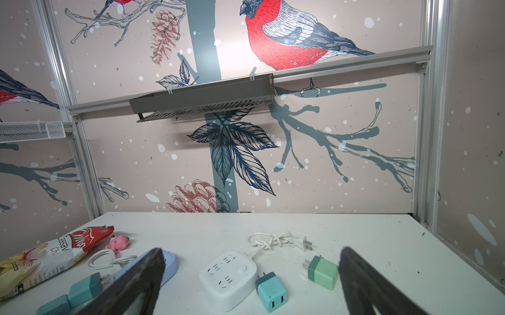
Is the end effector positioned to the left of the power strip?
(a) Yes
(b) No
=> b
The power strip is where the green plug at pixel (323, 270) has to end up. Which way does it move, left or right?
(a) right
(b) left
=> b
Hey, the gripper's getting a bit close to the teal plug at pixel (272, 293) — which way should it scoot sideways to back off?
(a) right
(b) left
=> b
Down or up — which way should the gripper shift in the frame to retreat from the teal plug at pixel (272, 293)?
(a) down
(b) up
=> b
